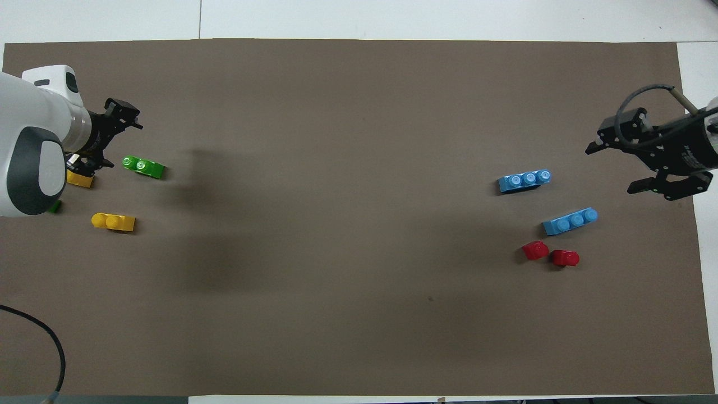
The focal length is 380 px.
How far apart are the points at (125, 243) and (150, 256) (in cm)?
6.1
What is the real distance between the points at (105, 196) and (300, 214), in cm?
43.6
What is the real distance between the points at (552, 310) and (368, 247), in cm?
42.3
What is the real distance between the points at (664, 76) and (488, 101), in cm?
41.3
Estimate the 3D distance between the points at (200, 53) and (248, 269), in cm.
51.0
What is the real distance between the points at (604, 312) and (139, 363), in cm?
100.3
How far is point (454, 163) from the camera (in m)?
0.872
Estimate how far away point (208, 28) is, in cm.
90.5
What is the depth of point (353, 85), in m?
0.887
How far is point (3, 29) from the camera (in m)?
0.916
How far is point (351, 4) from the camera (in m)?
0.917
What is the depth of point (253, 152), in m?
0.877
